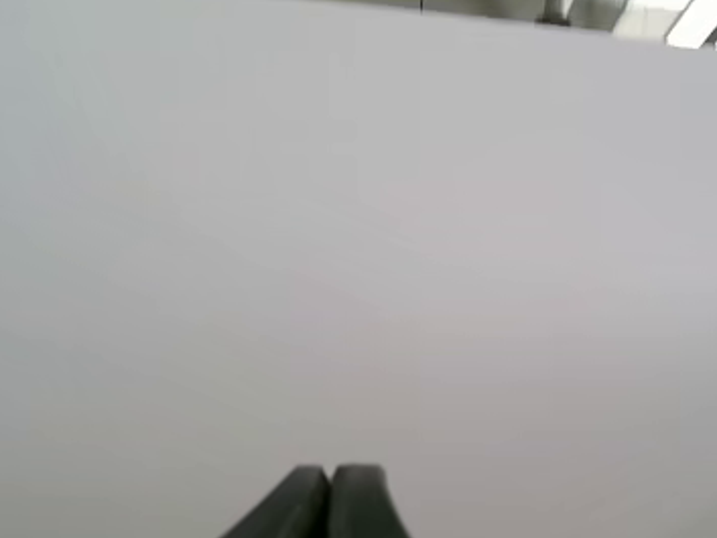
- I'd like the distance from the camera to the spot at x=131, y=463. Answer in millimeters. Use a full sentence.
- The spot at x=131, y=463 sits 508 millimeters from the camera.
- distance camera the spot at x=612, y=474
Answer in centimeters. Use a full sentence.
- The spot at x=612, y=474 lies at roughly 49.1 centimeters from the camera.
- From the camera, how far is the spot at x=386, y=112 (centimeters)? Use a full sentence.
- The depth of the spot at x=386, y=112 is 54.1 centimeters.
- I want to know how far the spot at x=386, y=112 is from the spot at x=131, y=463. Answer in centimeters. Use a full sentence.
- Taking depth into account, the spot at x=386, y=112 and the spot at x=131, y=463 are 28.4 centimeters apart.
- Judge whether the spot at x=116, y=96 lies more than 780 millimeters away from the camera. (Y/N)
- N
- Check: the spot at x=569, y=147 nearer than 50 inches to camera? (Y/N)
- Y
